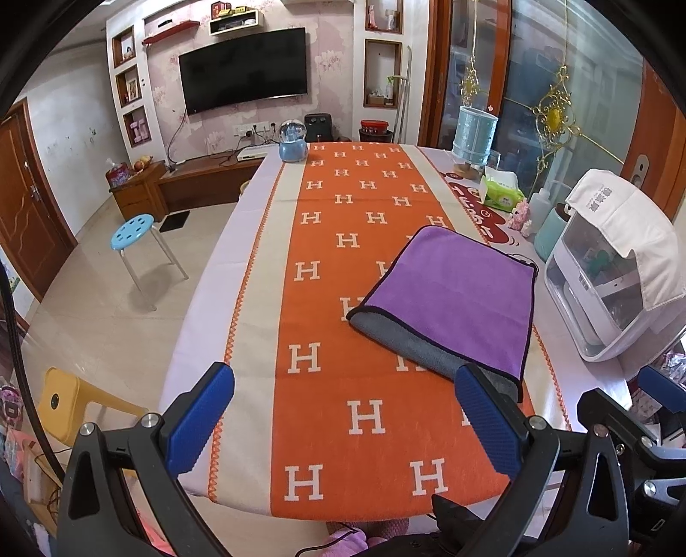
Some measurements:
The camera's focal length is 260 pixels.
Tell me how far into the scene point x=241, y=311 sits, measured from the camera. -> Roughly 41.5 cm.
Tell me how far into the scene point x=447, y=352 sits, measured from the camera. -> Roughly 35.8 cm.
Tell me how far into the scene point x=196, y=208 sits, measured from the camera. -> Roughly 208.2 cm.
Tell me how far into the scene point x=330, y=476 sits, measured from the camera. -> Roughly 25.5 cm.
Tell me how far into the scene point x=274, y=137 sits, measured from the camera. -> Roughly 200.1 cm.
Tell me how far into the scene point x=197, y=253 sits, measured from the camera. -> Roughly 167.6 cm.
